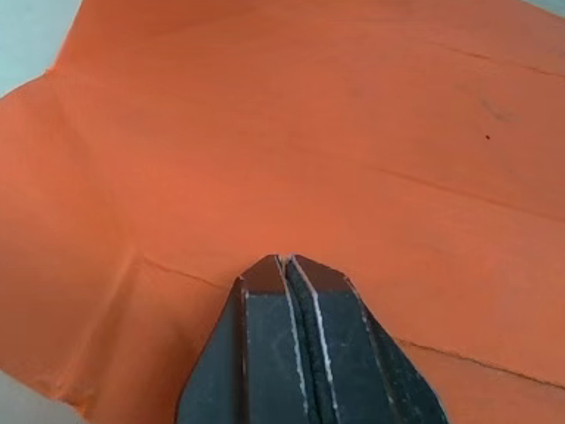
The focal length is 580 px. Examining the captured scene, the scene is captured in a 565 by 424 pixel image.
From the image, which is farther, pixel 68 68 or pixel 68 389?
pixel 68 68

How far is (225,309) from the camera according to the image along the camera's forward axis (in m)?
0.074

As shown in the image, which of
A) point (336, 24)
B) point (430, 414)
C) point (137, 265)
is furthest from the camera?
point (336, 24)

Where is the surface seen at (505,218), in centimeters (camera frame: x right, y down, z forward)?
(4.6, 0.1, 12.2)

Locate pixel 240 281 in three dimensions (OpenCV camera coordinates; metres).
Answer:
(-0.006, 0.009, 0.077)

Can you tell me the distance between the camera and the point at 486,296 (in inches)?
4.25

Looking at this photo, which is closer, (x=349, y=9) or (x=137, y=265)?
(x=137, y=265)

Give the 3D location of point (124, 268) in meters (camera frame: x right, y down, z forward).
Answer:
(-0.026, 0.009, 0.093)

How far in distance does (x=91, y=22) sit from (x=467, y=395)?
10.9 centimetres

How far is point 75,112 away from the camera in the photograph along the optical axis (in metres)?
0.114

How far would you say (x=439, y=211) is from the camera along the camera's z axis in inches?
4.75

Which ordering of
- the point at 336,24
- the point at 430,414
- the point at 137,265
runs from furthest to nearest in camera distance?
the point at 336,24
the point at 137,265
the point at 430,414

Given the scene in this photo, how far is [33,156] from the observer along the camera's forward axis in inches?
3.94

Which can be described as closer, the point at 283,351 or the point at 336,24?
the point at 283,351

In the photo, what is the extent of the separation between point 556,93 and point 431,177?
0.178 feet

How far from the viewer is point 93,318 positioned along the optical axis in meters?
0.088

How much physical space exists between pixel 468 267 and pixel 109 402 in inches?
2.74

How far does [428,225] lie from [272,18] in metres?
0.067

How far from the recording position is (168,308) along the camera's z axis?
91mm

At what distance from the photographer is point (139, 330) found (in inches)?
3.50

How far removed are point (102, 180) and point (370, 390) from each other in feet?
0.208

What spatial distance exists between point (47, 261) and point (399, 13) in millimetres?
121

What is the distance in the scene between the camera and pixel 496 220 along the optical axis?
122 millimetres
